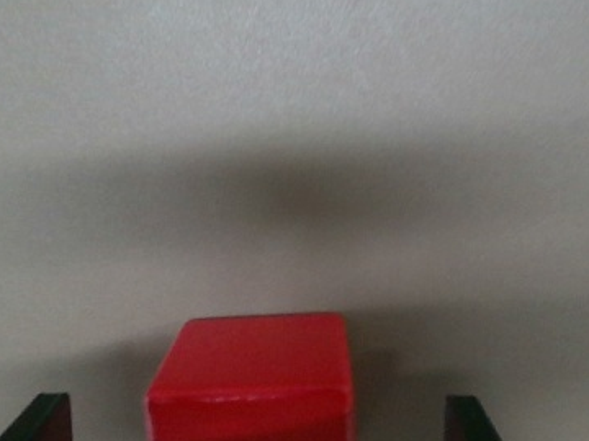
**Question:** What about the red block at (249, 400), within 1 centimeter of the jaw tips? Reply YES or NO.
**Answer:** NO

